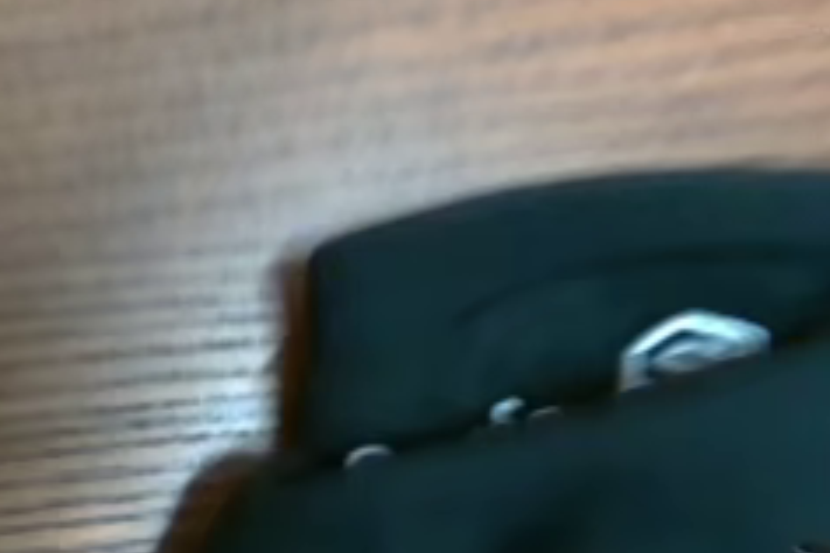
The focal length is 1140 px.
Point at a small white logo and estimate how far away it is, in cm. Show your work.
Position in the image: (691, 341)
Endpoints: (621, 362), (756, 322)
Apparent size = sqrt((756 - 621)^2 + (362 - 322)^2) = 141 px
Real size ≈ 2.1 cm
Depth = focal length * real size / apparent size = 1140 * 2.1 / 141 = 17.0 cm
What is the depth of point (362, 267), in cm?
16.0
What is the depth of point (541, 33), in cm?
17.6
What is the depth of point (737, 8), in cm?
18.1
